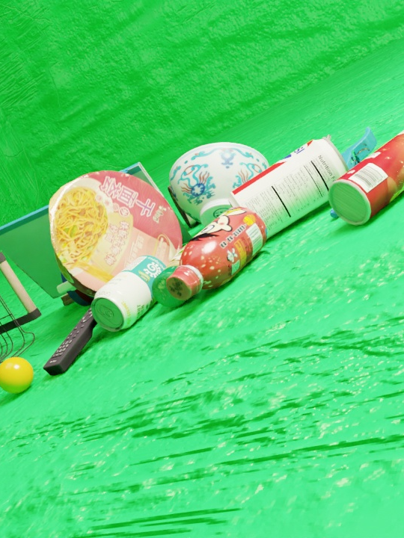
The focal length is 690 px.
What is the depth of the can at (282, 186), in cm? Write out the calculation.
Edge pixels: (233, 207), (332, 142)
True size: about 13.8 cm
Apparent size = sqrt((332 - 233)^2 + (207 - 142)^2) = 118 px
Distance from the camera = focal length * true size / apparent size = 690 * 13.8 / 118 = 80.7 cm
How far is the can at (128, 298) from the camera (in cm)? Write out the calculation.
Edge pixels: (97, 323), (165, 264)
True size: about 10.5 cm
Apparent size = sqrt((165 - 97)^2 + (323 - 264)^2) = 90 px
Distance from the camera = focal length * true size / apparent size = 690 * 10.5 / 90 = 80.5 cm
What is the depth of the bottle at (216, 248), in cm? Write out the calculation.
Edge pixels: (171, 294), (258, 215)
True size: about 12.7 cm
Apparent size = sqrt((258 - 171)^2 + (294 - 215)^2) = 118 px
Distance from the camera = focal length * true size / apparent size = 690 * 12.7 / 118 = 74.3 cm
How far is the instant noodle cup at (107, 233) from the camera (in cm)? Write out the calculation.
Edge pixels: (57, 262), (174, 211)
True size: about 17.0 cm
Apparent size = sqrt((174 - 57)^2 + (262 - 211)^2) = 128 px
Distance from the camera = focal length * true size / apparent size = 690 * 17.0 / 128 = 91.6 cm
